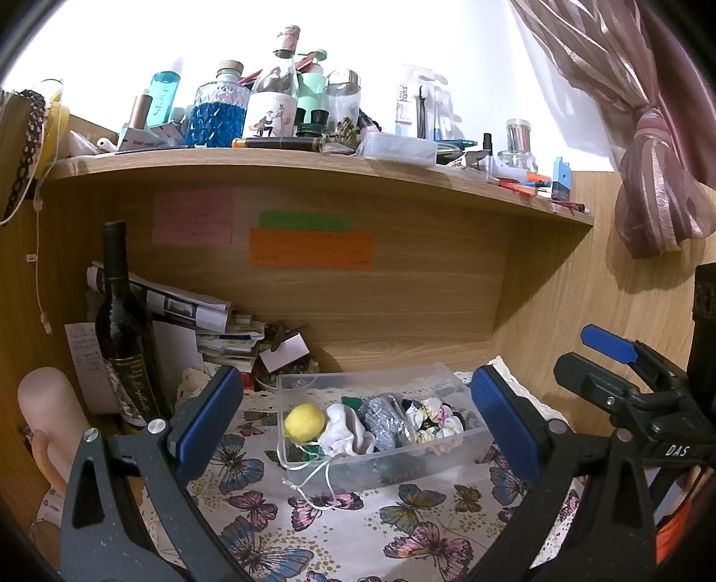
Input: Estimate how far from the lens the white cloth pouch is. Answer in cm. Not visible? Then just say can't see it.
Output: approximately 26.4 centimeters
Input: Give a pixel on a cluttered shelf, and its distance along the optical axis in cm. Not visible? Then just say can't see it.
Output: x=312, y=162, 21.1 centimeters
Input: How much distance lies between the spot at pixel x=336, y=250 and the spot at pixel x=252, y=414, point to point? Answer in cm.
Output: approximately 29.7 centimeters
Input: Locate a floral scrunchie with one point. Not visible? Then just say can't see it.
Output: x=432, y=419
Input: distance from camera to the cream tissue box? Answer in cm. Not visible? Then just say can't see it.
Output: can't see it
